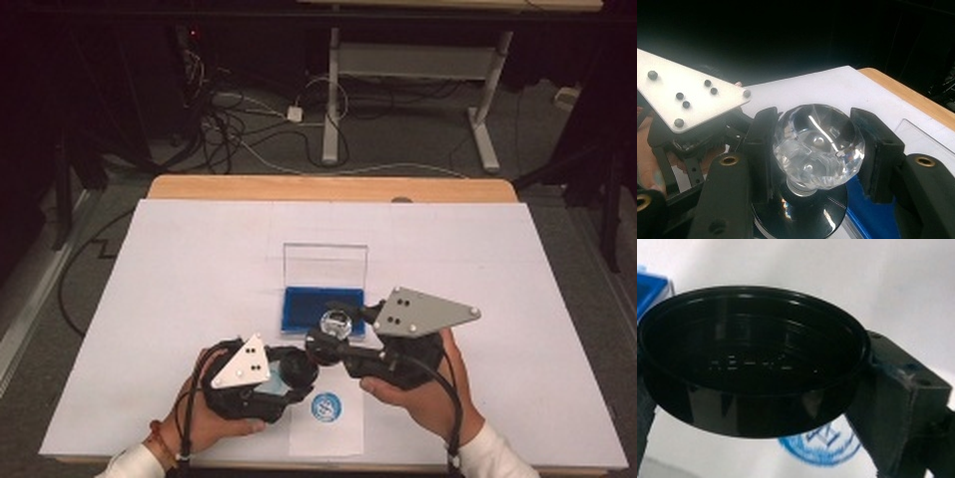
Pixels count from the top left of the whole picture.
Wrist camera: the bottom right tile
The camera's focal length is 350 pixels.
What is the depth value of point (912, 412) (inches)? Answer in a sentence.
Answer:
Its depth is about 2.7 inches.
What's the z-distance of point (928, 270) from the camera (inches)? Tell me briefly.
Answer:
About 10.3 inches from the camera.
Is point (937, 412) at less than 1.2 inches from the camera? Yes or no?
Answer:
No.
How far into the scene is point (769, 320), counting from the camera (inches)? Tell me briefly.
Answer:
Estimated at 3.9 inches.
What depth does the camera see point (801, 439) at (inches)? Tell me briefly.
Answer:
6.7 inches.
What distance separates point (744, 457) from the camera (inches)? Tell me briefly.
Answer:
Roughly 6.4 inches from the viewpoint.
